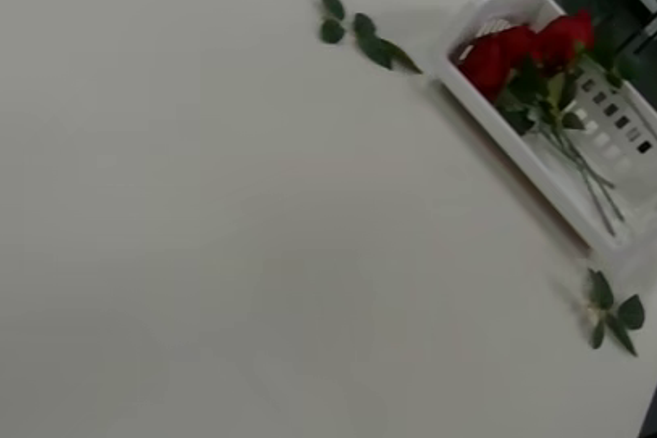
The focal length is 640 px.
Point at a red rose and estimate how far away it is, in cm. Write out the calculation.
Location: (557, 44)
Endpoints: (557, 18), (574, 60)
Apparent size = sqrt((574 - 557)**2 + (60 - 18)**2) = 45 px
Actual size ~ 6.2 cm
Depth = focal length * actual size / apparent size = 640 * 6.2 / 45 = 88.2 cm
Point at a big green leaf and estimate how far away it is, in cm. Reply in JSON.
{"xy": [599, 288], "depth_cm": 75.4}
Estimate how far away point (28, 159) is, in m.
0.425
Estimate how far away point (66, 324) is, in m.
0.380
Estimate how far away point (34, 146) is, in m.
0.434
